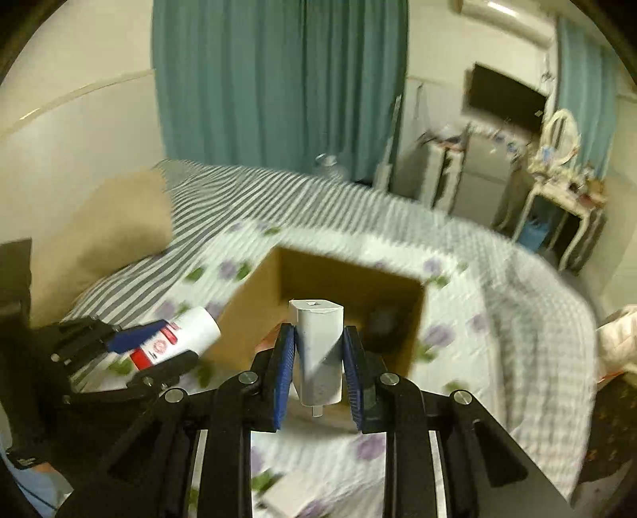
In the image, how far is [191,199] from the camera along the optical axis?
0.54 m

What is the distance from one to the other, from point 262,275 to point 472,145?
1823mm

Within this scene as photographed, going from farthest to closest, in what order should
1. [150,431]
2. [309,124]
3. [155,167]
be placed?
[309,124], [155,167], [150,431]

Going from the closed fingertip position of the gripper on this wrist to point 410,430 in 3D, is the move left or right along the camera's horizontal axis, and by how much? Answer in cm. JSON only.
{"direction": "right", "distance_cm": 2.3}

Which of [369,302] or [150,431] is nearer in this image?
[150,431]

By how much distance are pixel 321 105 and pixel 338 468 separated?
8.170 ft

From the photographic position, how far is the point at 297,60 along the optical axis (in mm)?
1604

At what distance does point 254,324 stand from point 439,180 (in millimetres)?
1787

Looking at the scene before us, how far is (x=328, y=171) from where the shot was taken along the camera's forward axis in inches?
66.86

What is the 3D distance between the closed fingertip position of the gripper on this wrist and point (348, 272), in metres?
0.21

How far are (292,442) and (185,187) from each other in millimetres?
702

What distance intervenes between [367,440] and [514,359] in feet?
0.73

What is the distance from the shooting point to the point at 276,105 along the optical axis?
1.60 m

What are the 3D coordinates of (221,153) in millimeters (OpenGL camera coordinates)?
(-592, 699, -1307)

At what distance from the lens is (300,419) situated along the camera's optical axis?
0.28 metres

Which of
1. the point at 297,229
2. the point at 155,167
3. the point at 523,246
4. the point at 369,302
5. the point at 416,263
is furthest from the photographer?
the point at 523,246

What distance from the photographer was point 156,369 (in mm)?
123

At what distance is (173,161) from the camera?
0.85 meters

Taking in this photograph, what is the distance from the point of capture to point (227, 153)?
4.421ft

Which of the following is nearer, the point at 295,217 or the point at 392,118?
the point at 295,217

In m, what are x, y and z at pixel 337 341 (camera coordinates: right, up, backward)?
(0.009, -0.035, -0.111)

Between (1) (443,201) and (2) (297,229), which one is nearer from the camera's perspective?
(2) (297,229)

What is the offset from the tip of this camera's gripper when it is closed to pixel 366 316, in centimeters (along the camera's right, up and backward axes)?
(7.4, -4.1, -24.6)

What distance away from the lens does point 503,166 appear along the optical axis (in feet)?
4.47

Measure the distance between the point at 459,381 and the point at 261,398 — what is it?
30.0cm

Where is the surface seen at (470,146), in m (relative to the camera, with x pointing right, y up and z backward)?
(1.112, 0.879, -1.381)

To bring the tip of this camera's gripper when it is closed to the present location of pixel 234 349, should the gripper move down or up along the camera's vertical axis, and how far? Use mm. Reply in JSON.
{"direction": "down", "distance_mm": 75}
